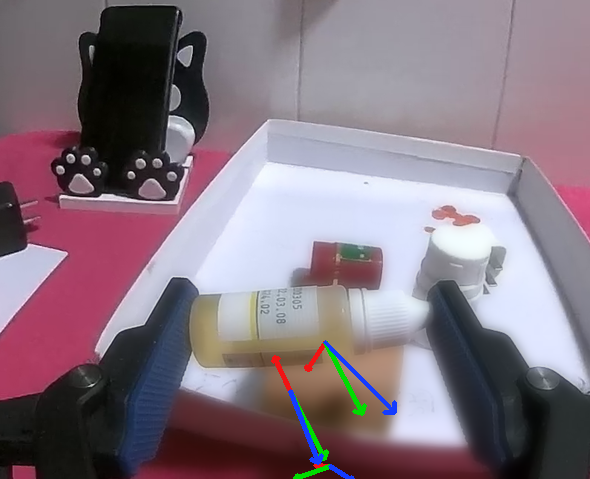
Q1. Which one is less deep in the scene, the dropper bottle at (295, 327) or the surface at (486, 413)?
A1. It's the surface at (486, 413).

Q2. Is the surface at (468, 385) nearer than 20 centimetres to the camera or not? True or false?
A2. true

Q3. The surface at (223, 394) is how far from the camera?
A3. Maybe 20.3 centimetres.

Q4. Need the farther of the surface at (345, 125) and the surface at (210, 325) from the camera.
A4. That's the surface at (345, 125).

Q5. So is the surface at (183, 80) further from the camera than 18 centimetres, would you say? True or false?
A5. true

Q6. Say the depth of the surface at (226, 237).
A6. Maybe 31.6 centimetres.

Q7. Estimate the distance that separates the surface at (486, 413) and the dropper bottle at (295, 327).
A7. They're about 4.9 centimetres apart.

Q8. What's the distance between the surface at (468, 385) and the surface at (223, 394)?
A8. Close to 14.3 centimetres.

